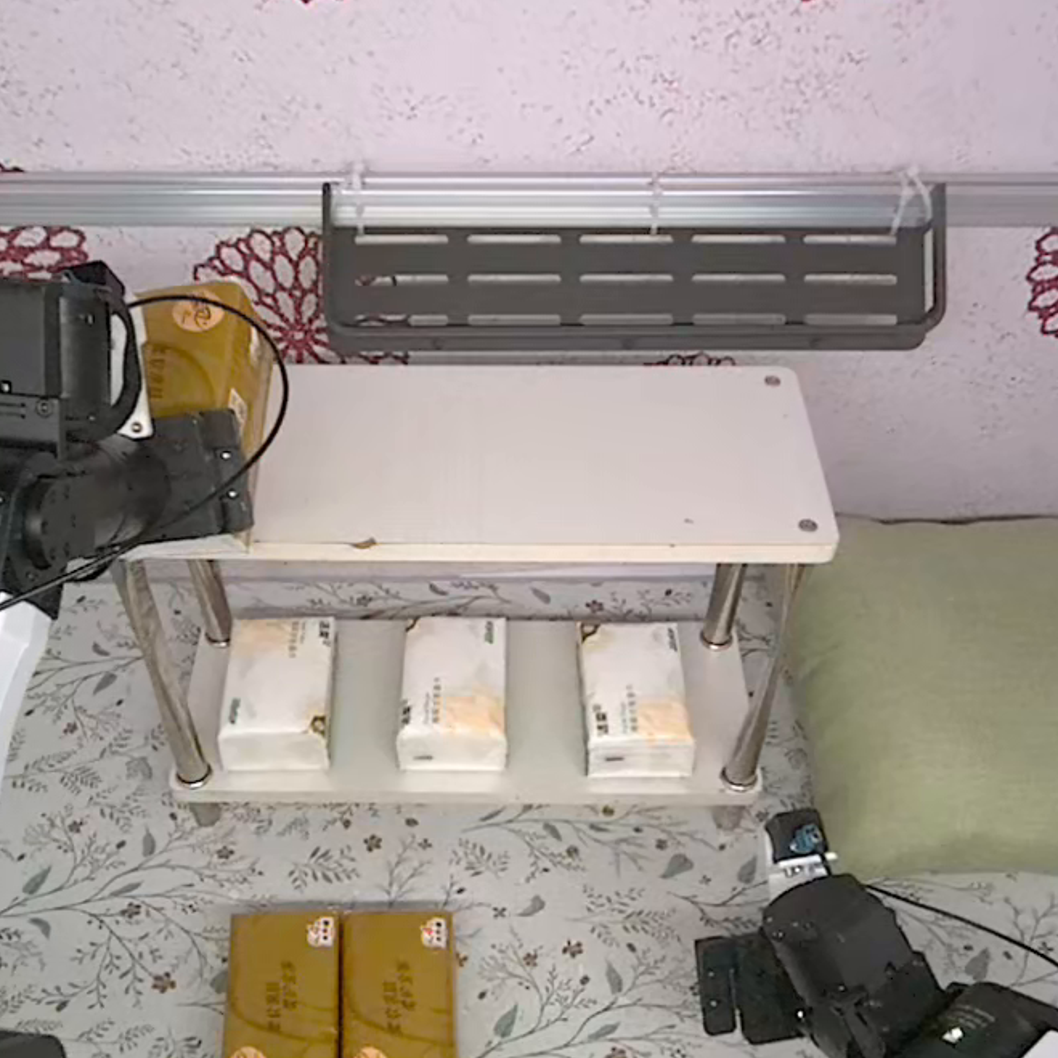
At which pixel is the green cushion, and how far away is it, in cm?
(972, 697), 98.4 cm
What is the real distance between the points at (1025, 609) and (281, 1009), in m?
0.71
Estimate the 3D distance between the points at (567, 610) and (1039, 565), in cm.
44.9
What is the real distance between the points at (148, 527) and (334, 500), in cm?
18.4
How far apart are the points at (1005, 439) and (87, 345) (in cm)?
93.9
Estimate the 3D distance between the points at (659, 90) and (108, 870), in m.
0.77
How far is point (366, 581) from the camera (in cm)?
124.9
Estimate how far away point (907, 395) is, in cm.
112.8
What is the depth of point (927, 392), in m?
1.13
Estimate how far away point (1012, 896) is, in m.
1.01
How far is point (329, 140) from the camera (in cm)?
93.0
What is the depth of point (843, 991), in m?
0.66
